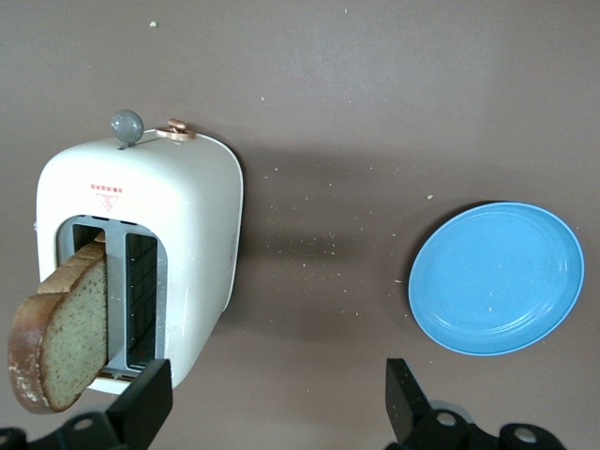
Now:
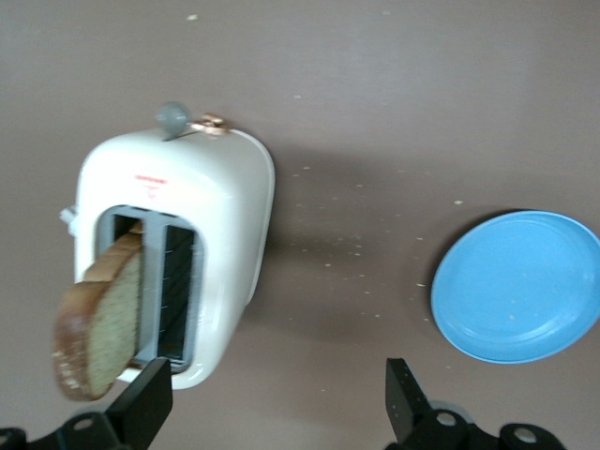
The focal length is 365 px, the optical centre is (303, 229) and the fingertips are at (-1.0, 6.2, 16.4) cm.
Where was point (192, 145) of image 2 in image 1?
[149, 153]
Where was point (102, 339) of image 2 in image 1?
[63, 350]
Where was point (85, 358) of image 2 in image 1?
[43, 370]
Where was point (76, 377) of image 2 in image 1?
[34, 390]
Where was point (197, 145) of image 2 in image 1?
[154, 153]
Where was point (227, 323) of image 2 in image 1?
[197, 329]
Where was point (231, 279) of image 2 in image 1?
[197, 285]
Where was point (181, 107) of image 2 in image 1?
[133, 115]
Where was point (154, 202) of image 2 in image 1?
[111, 210]
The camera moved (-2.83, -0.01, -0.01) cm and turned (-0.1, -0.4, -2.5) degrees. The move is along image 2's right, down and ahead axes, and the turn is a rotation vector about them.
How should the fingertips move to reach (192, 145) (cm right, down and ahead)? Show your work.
In image 1: (149, 153)
Lens distortion: small
Without the rotation = (149, 153) rotated by (0.1, 0.4, 2.5) degrees = (155, 146)
Parallax in x = 155 − 192 = -37 px
Pixels from centre = 155 − 303 = -148 px
Depth = (focal length × move right − pixels from centre × move ahead) ÷ parallax = (365 × (-2.83) − (-148) × (-0.01)) ÷ (-37) = (-1032.95 − 1.48) ÷ (-37) = -1034.43 ÷ (-37) = 28.0 cm
Right of the camera = (x − centre x) × depth ÷ focal length = (192 − 303) × 28.0 ÷ 365 = -8.5 cm
Down from the camera = (y − centre y) × depth ÷ focal length = (145 − 229) × 28.0 ÷ 365 = -6.4 cm
Offset = (right, down, depth) − fingertips = (-8.5, -6.4, 28.0) − (-1.0, 6.2, 16.4) = (-7.5, -12.6, 11.6) cm
Would closing now pinch that exact spot? no
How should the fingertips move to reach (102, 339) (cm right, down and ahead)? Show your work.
In image 1: (63, 350)
Lens distortion: small
Without the rotation = (63, 350) rotated by (0.1, 0.4, 2.5) degrees = (62, 338)
Parallax in x = 62 − 102 = -40 px
Pixels from centre = 62 − 303 = -241 px
Depth = (focal length × move right − pixels from centre × move ahead) ÷ parallax = (365 × (-2.83) − (-241) × (-0.01)) ÷ (-40) = (-1032.95 − 2.41) ÷ (-40) = -1035.36 ÷ (-40) = 25.9 cm
Right of the camera ≈ -14.5 cm
Down from the camera ≈ 7.9 cm
Offset = (right, down, depth) − fingertips = (-14.5, 7.9, 25.9) − (-1.0, 6.2, 16.4) = (-13.5, 1.7, 9.5) cm
Would closing now pinch that exact spot? no
